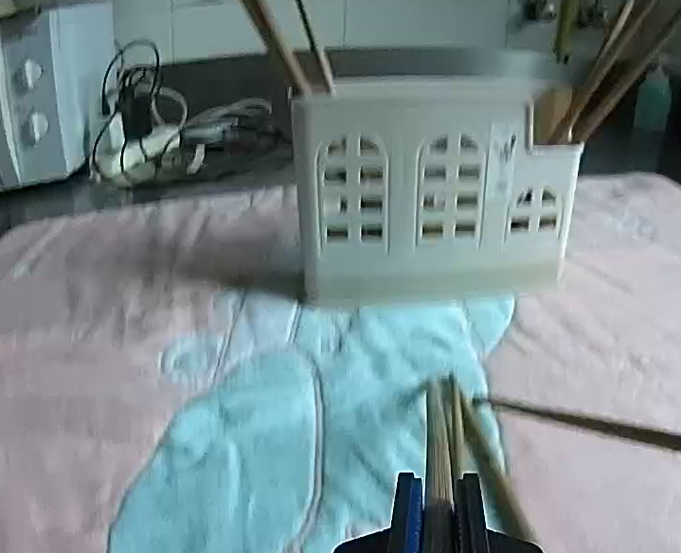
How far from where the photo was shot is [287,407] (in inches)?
12.09

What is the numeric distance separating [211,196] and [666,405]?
490 millimetres

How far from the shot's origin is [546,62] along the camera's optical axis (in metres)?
1.115

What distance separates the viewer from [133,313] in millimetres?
404

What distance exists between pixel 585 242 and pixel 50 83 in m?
0.697

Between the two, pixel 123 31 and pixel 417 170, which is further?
pixel 123 31

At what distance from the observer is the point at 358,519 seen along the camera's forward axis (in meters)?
0.239

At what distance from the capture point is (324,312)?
39.3 centimetres

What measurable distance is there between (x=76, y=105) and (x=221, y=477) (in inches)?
27.52

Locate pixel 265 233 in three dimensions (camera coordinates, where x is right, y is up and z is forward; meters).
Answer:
(-0.067, 0.039, 0.521)

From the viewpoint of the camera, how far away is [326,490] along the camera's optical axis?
0.254m

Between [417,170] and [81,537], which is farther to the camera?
[417,170]

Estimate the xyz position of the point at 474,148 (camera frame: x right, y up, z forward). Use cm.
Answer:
(8.2, 8.1, 35.3)

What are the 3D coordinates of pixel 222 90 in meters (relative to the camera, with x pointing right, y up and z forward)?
(-0.235, 0.358, 1.075)

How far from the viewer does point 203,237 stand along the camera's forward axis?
51.8 cm

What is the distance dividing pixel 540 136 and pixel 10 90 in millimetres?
697

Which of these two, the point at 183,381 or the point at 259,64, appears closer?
the point at 183,381

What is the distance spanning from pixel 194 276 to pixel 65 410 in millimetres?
165

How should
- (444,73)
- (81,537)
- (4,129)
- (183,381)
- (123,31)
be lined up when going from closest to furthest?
1. (81,537)
2. (183,381)
3. (4,129)
4. (123,31)
5. (444,73)

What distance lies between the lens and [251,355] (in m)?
0.352

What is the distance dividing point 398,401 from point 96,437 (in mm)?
167

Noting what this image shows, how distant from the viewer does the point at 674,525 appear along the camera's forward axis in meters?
0.213

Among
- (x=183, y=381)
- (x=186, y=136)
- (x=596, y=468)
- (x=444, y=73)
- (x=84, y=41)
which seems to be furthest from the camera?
(x=444, y=73)
